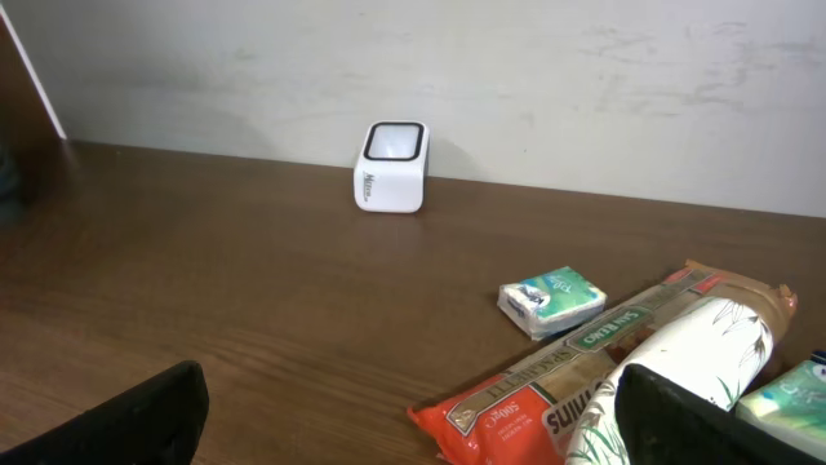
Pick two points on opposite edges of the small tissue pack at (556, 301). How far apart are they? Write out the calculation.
Actual size: about 8.0 cm
Edges: (508, 316), (599, 289)
Size in the image = sqrt((599 - 508)^2 + (316 - 289)^2) = 95 px
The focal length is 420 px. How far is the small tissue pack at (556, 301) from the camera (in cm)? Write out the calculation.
Distance = focal length * actual size / size in the image = 420 * 8.0 / 95 = 35.4 cm
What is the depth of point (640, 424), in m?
0.09
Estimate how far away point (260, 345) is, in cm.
34.7
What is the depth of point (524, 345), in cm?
33.7
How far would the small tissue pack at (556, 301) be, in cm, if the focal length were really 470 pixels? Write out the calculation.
Distance = focal length * actual size / size in the image = 470 * 8.0 / 95 = 39.6 cm
